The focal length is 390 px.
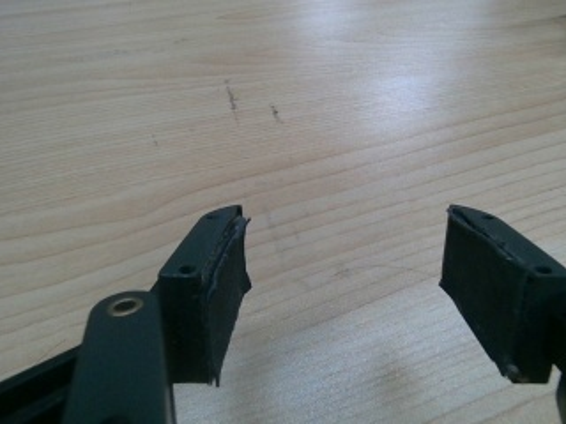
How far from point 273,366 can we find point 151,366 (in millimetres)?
79

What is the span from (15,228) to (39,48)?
152mm

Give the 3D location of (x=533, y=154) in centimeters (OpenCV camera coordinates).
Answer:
(12.6, -2.9, 18.5)

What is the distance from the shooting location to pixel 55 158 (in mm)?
193

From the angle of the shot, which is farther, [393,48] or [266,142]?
[393,48]

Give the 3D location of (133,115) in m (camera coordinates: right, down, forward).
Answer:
(-0.080, -0.052, 0.212)

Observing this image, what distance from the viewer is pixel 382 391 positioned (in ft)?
0.395

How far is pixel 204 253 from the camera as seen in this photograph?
77mm

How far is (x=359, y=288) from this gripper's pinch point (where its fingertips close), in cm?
3.9

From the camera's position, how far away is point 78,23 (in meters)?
0.277

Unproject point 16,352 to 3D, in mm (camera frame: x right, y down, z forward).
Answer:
(-89, 47, 133)

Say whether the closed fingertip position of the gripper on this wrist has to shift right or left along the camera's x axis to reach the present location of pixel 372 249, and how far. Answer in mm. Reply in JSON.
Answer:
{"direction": "right", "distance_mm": 20}

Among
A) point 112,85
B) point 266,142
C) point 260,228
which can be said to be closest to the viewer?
point 260,228

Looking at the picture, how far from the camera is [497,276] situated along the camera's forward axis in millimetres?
77

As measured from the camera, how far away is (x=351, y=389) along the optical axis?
0.397ft

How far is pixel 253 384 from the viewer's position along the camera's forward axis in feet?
0.405

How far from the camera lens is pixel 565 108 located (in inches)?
8.11

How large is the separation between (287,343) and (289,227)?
0.162 ft

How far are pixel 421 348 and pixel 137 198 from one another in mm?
132

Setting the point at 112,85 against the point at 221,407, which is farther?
the point at 112,85

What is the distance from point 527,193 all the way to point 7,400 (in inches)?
7.58

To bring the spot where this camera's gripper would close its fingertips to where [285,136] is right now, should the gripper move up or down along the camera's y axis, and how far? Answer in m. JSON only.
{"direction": "up", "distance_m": 0.046}

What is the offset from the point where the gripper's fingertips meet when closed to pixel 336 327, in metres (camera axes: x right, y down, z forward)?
(0.003, 0.033, 0.021)

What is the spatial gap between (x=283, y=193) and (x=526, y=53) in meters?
0.198

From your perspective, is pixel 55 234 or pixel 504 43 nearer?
pixel 55 234

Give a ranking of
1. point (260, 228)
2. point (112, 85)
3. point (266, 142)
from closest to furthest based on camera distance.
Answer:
point (260, 228) < point (266, 142) < point (112, 85)

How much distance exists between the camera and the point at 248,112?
0.691 feet
